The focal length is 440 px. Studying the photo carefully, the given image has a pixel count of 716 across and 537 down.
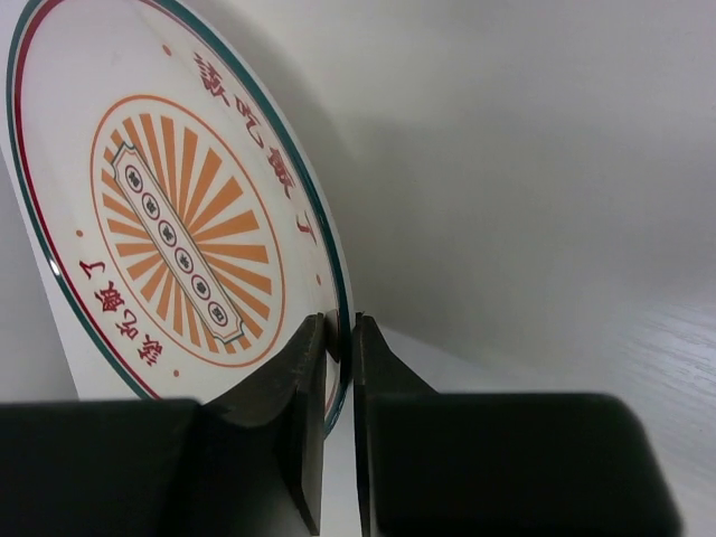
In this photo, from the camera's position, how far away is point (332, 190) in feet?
0.45

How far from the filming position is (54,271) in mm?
218

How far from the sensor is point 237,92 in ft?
0.43

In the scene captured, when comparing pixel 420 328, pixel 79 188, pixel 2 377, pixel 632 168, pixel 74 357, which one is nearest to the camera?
pixel 632 168

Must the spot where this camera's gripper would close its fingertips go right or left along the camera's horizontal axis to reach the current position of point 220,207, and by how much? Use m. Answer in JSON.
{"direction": "left", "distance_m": 0.044}

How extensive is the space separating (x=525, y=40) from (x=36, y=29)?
0.582 feet

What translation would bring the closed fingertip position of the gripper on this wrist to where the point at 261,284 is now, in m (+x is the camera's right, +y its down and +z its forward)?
(-0.031, -0.013, 0.014)

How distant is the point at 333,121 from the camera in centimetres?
12.6

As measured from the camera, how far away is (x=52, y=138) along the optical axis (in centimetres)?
18.8

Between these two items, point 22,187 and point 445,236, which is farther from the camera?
point 22,187

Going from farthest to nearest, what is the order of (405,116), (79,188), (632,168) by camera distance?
(79,188), (405,116), (632,168)

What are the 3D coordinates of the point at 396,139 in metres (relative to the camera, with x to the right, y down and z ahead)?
(0.009, -0.035, 0.118)

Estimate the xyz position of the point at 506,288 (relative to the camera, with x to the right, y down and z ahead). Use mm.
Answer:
(38, 5, 117)

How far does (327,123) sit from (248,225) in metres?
0.05

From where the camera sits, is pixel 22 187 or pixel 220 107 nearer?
pixel 220 107

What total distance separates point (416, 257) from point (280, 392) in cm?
6.3

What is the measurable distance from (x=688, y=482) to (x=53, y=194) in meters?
0.26

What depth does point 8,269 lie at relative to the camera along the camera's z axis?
414mm

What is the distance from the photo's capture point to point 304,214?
0.14 m

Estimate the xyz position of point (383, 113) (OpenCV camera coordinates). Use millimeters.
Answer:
(6, -42, 117)

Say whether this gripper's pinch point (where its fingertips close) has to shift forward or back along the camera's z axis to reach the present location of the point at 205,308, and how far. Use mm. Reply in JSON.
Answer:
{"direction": "forward", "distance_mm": 34}

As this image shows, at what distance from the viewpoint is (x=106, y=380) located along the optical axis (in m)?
0.31

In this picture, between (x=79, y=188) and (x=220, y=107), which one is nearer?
(x=220, y=107)

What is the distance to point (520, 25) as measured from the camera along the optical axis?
9.3 centimetres

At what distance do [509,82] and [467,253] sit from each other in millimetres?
44

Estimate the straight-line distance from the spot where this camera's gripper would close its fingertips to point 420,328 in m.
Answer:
0.03

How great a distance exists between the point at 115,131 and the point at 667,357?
196mm
